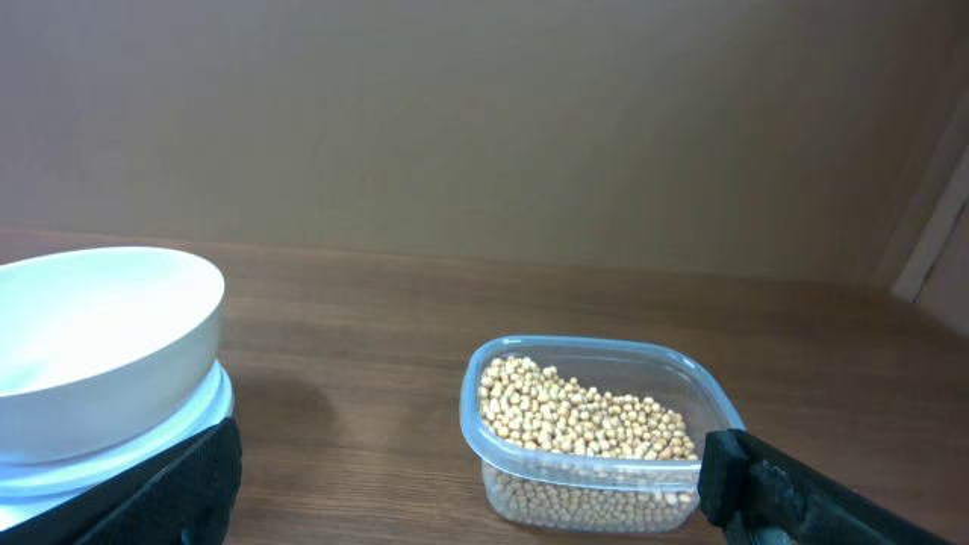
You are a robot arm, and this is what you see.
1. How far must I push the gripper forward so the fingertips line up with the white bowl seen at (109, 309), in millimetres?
237 mm forward.
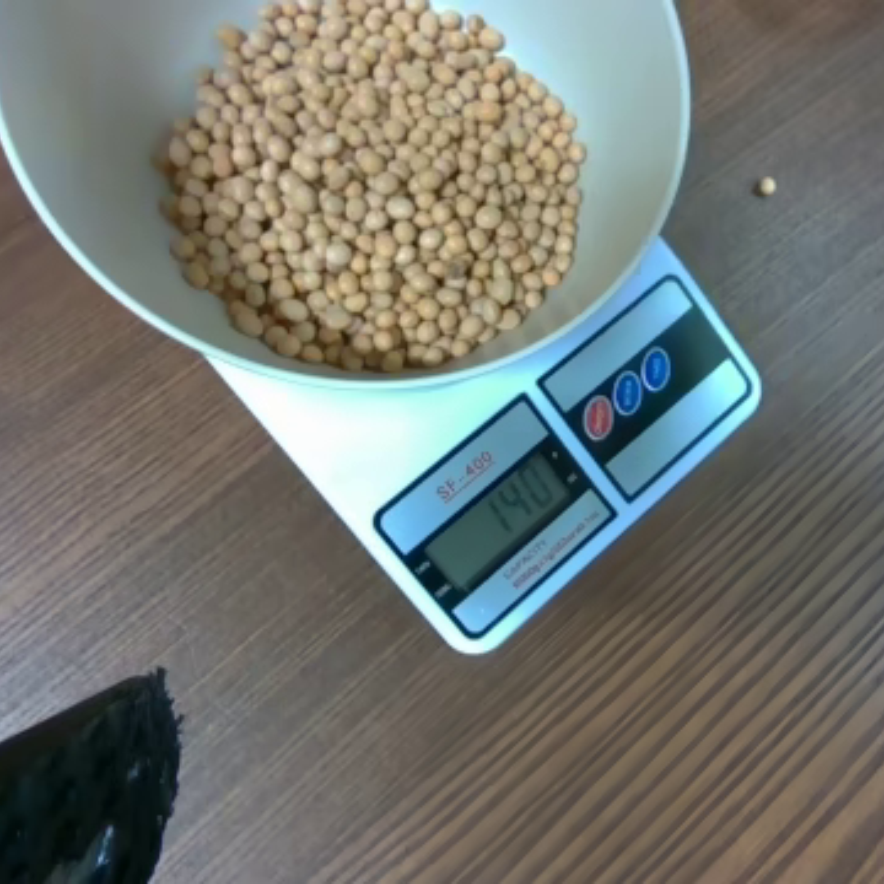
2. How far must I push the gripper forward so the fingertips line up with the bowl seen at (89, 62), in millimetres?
157 mm forward.
